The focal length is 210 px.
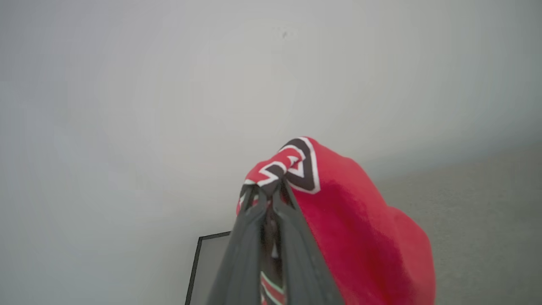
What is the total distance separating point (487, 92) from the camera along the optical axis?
0.421 metres

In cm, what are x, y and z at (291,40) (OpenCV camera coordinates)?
(3.8, -19.2, 37.8)

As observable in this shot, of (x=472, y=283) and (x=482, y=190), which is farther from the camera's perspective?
(x=482, y=190)

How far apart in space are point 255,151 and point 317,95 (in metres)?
0.220

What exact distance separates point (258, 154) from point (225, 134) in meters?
0.108

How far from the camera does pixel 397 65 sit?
397 millimetres

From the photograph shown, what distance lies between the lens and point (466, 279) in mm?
316

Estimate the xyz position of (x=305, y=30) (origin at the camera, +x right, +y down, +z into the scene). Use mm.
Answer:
(63, -204, 367)

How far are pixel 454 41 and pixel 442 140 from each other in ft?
0.823

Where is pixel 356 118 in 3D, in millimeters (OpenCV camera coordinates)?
(200, -64, 481)

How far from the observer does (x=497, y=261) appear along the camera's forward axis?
0.319 meters

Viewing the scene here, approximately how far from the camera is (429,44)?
0.368 m

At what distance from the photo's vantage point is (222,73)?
1.390 ft

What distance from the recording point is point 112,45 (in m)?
0.394

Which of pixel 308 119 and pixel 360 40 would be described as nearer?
pixel 360 40

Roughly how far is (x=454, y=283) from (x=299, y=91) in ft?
1.406

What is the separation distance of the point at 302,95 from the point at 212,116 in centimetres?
21.4

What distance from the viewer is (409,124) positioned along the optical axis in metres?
0.486

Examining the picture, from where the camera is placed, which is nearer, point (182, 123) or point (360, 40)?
point (360, 40)

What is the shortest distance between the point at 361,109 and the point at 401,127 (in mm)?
116

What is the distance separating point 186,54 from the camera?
404 millimetres
